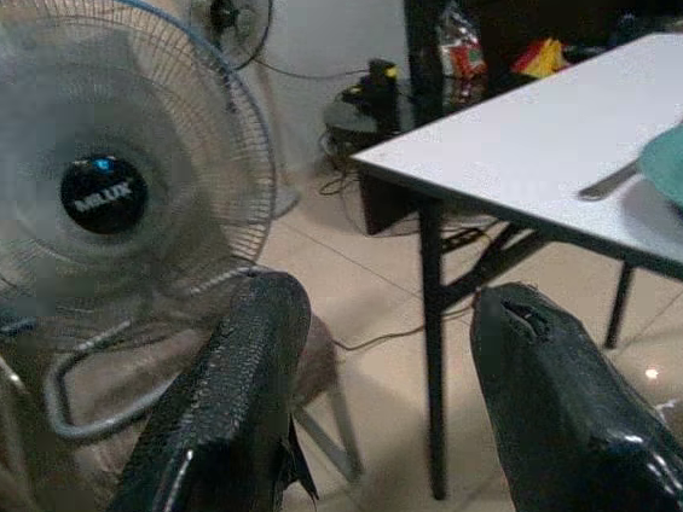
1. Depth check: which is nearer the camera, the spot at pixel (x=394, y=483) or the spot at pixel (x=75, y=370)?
The nearer one is the spot at pixel (x=75, y=370).
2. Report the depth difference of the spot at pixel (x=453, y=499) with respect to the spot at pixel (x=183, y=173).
Roughly 239mm.
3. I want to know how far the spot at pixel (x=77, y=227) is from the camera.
Roughly 583mm.
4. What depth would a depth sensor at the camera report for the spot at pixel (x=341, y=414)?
Its depth is about 1034mm.
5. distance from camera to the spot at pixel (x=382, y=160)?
573mm from the camera.
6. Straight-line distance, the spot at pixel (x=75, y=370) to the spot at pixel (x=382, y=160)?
Around 509mm, point to point.
